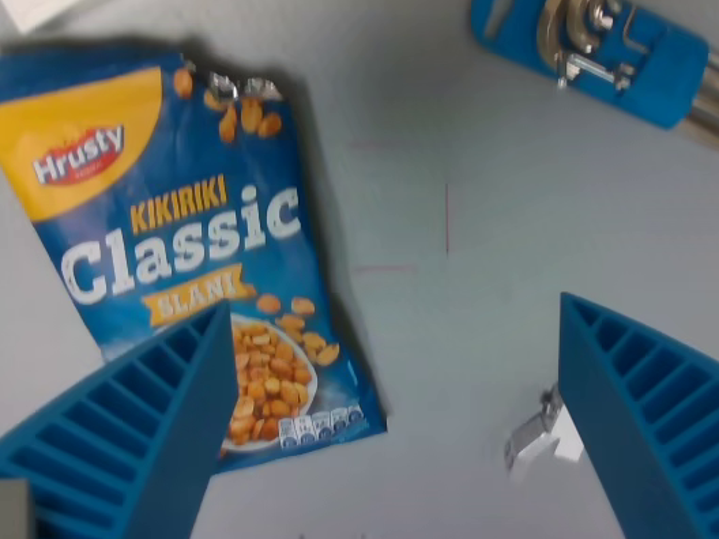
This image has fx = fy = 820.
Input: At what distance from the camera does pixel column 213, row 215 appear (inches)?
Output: Pixel column 213, row 215 sits about 14.9 inches away.
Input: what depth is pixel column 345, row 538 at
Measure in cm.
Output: 48.2 centimeters from the camera.
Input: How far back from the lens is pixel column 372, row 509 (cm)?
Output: Pixel column 372, row 509 sits about 47.6 centimeters away.
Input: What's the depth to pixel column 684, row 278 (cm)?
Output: It's 42.8 centimeters away.
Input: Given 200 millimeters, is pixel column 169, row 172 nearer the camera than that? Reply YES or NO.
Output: NO
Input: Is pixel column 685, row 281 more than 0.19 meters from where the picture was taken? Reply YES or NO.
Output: YES
